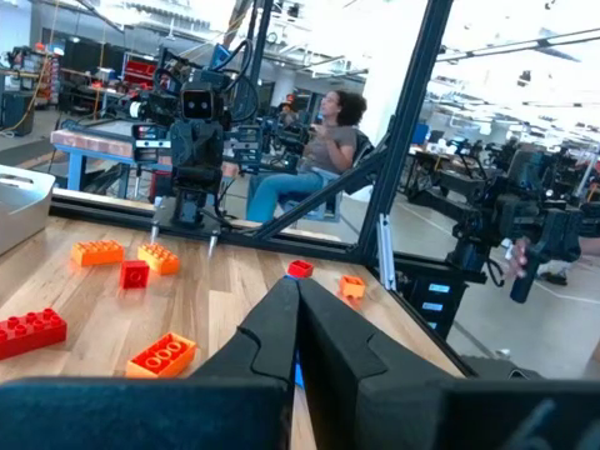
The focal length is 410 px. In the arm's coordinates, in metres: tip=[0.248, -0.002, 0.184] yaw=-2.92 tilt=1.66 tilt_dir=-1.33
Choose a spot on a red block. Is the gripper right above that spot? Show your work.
Red block: at (14, 336)
Going straight down, the gripper lands: below the image
Gap right in the image ≈ -0.202 m
Gap up in the image ≈ 0.223 m
Image right, in the arm's axes = (cos(yaw), sin(yaw)) = (cos(-2.92), sin(-2.92)) = (-0.976, -0.220)
Image up, in the arm's axes = (-sin(yaw), cos(yaw)) = (0.220, -0.976)
Move = gap right × image right + gap up × image up = -0.202 × (-0.976, -0.220) + 0.223 × (0.220, -0.976) = (0.246, -0.173) m
New position = tip + move = (0.248, -0.002) + (0.246, -0.173) = (0.494, -0.175) m
Distance to move = √(0.246² + (-0.173)²) = 0.301 m
Lined up (within 0.02 m)? 0.301 ≥ 0.02, so no
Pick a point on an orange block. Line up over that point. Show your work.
Orange block: at (164, 360)
Going straight down, the gripper lands: below the image
Gap right in the image ≈ -0.067 m
Gap up in the image ≈ 0.227 m
Image right, in the arm's axes = (cos(yaw), sin(yaw)) = (cos(-2.92), sin(-2.92)) = (-0.976, -0.220)
Image up, in the arm's axes = (-sin(yaw), cos(yaw)) = (0.220, -0.976)
Move = gap right × image right + gap up × image up = -0.067 × (-0.976, -0.220) + 0.227 × (0.220, -0.976) = (0.115, -0.207) m
New position = tip + move = (0.248, -0.002) + (0.115, -0.207) = (0.363, -0.209) m
Distance to move = √(0.115² + (-0.207)²) = 0.237 m
Lined up to begin with (within 0.02 m)? 0.237 ≥ 0.02, so no
